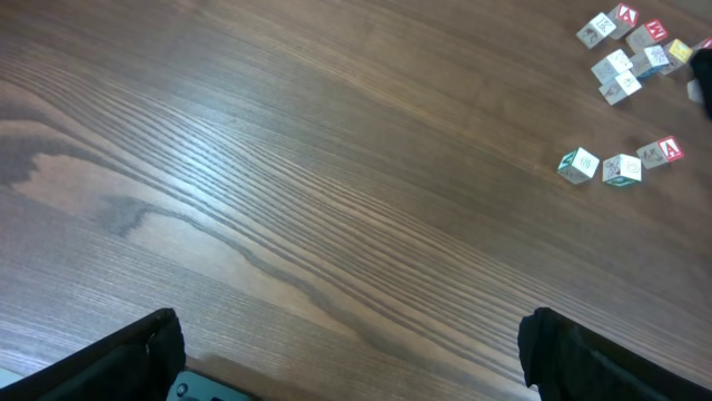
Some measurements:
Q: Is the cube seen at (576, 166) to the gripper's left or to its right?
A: right
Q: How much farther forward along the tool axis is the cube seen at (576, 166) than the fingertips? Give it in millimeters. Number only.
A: 340
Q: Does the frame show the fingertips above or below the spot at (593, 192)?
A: below
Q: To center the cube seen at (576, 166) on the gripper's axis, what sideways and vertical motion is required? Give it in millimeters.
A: 267 to the right, 82 down
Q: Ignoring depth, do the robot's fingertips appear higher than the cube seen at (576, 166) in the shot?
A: no
